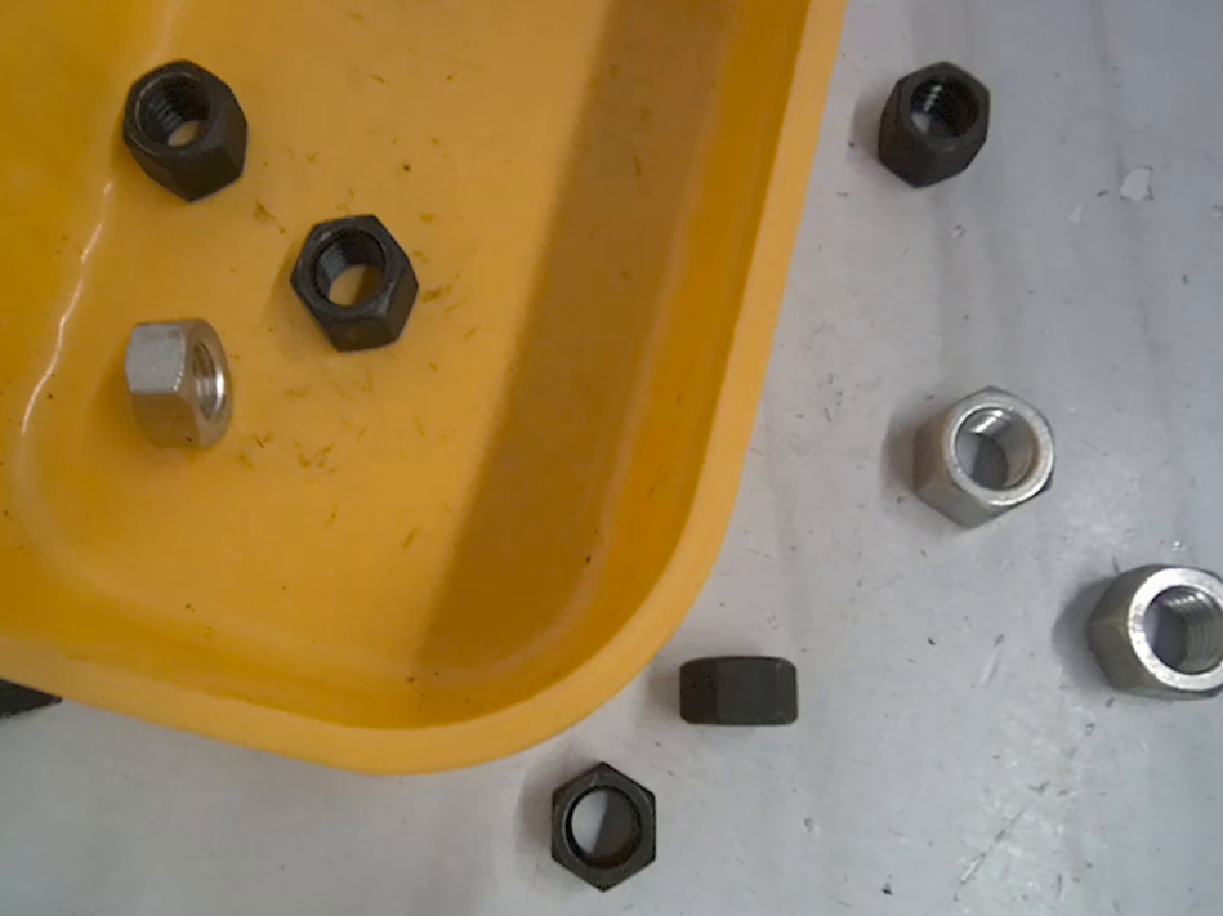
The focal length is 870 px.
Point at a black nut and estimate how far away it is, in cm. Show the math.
Location: (181, 107)
Opposite edges: (135, 159), (236, 101)
Apparent span = √((236 - 135)² + (159 - 101)²) = 116 px
True span ≈ 2.5 cm
Depth = focal length · true span / apparent span = 870 · 2.5 / 116 = 18.8 cm
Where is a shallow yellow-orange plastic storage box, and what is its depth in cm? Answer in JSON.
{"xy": [387, 585], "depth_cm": 18.3}
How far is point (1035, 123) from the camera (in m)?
0.199
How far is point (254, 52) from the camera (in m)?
0.203
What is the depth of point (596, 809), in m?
0.176
